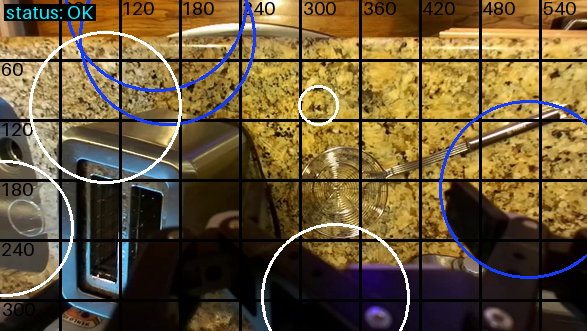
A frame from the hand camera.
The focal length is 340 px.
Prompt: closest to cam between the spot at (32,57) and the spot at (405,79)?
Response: The spot at (405,79)

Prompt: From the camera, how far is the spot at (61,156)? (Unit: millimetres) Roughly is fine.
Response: 408 millimeters

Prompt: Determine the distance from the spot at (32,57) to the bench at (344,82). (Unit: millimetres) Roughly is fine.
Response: 560 millimeters

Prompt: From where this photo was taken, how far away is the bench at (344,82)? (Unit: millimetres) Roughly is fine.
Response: 516 millimeters

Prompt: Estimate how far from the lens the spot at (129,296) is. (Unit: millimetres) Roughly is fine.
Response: 83 millimeters

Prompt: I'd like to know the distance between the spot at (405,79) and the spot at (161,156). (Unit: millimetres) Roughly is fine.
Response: 355 millimeters

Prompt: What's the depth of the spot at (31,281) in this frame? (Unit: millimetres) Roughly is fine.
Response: 777 millimeters

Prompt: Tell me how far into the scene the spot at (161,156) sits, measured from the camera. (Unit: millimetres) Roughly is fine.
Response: 395 millimeters

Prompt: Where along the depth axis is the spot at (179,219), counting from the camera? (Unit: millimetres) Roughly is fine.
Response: 404 millimeters

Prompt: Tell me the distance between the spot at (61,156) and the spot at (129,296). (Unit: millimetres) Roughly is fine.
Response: 408 millimeters

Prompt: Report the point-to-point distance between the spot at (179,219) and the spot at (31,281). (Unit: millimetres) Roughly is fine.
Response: 633 millimeters

